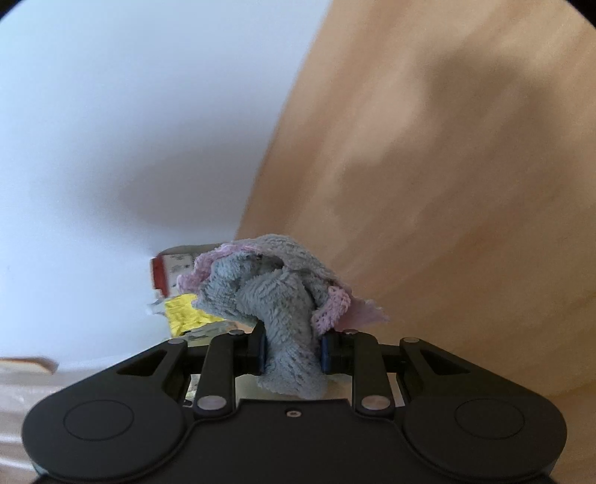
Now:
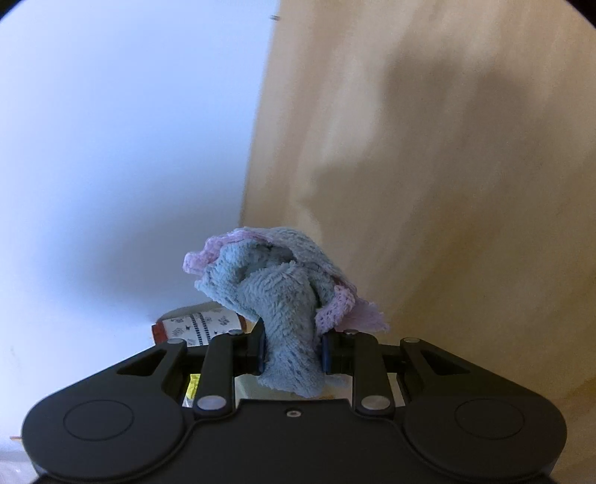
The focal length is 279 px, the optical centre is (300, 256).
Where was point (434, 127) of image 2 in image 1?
[464, 128]
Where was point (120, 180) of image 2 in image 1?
[153, 113]
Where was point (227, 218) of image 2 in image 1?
[247, 165]
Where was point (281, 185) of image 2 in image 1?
[310, 145]
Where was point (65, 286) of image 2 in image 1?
[75, 211]
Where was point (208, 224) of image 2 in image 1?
[228, 168]
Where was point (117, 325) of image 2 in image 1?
[119, 254]
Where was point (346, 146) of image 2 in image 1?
[381, 124]
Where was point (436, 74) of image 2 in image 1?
[476, 85]
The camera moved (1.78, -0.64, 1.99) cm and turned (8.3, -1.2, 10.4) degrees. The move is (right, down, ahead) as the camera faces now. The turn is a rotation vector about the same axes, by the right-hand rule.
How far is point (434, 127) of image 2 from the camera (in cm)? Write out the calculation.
Same point in image 1: (464, 128)
Lens distortion: too large to triangulate
Depth by eye ≈ 12.1 cm
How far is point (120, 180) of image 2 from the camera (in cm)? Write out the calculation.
Same point in image 1: (153, 113)
Lens distortion: too large to triangulate
Depth by eye ≈ 26.4 cm
